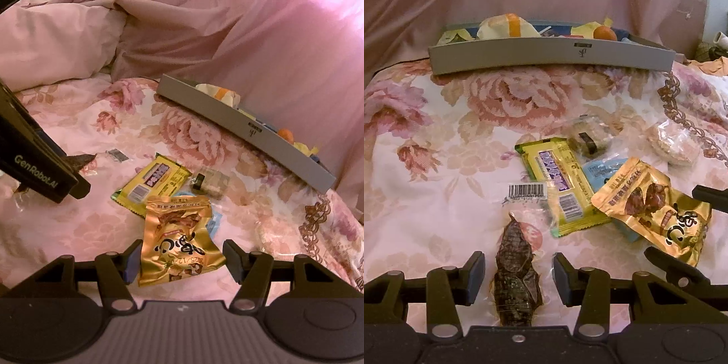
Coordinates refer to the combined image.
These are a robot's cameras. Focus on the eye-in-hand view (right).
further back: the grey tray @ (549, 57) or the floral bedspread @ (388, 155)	grey tray
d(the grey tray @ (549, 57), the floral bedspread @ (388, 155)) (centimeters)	21.6
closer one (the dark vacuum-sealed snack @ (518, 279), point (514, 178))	dark vacuum-sealed snack @ (518, 279)
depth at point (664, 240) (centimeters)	16.6
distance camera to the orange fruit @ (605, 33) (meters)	0.303
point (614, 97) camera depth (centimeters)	34.0
